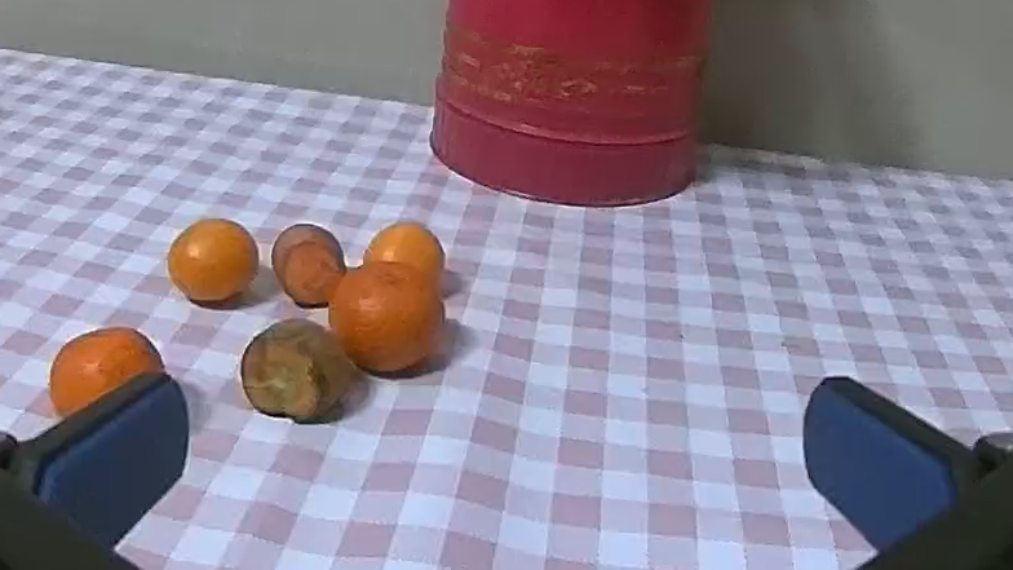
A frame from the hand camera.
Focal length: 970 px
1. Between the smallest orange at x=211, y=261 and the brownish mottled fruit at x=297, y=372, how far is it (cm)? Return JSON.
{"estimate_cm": 8.0}
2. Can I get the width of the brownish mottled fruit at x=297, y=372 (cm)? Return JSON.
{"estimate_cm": 3.7}
